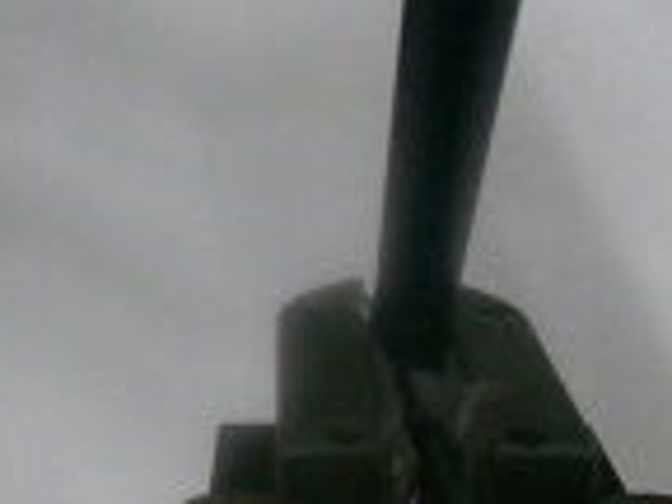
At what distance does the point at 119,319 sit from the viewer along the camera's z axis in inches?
10.42

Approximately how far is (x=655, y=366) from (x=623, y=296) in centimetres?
2.3

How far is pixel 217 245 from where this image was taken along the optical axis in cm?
28.3

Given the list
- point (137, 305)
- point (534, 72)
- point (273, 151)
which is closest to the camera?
point (137, 305)

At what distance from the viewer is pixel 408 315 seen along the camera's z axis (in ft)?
0.31

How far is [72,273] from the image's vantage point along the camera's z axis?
0.28 meters

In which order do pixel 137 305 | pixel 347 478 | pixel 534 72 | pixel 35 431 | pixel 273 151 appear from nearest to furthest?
pixel 347 478, pixel 35 431, pixel 137 305, pixel 273 151, pixel 534 72

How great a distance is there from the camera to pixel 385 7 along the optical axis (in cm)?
36.0

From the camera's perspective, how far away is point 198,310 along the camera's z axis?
26.8 centimetres

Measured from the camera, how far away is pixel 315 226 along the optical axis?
0.947 feet

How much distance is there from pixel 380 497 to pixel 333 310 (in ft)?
0.11

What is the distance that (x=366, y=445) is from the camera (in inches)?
3.17

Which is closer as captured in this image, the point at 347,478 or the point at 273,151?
the point at 347,478

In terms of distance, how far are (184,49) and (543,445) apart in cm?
28.6

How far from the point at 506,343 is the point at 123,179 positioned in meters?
0.22

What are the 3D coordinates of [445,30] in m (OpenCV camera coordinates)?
(0.008, -0.016, 0.077)

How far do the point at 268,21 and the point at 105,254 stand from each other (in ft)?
0.38

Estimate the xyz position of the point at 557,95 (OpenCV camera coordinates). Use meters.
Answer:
(0.070, -0.049, 0.329)

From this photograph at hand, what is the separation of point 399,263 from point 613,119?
0.816 feet

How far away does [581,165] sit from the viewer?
12.10 inches

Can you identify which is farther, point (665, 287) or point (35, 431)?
point (665, 287)

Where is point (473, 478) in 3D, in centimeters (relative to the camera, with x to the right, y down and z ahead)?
(1.1, 1.7, 7.8)
